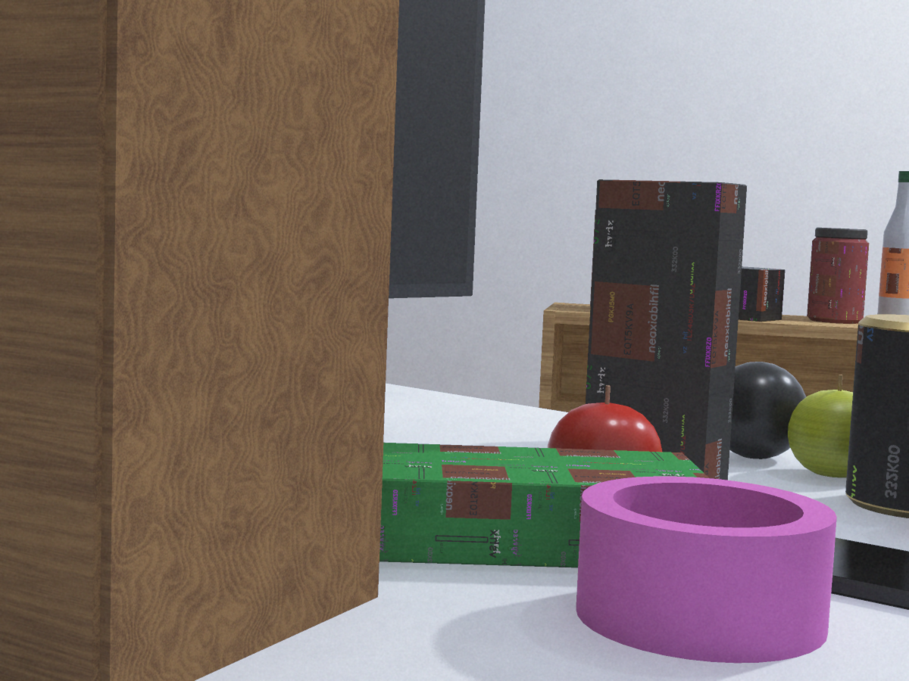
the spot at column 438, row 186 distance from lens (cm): 101.7
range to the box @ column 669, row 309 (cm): 74.2
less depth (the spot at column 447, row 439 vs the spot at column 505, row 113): spot at column 447, row 439
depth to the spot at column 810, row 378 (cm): 198.7
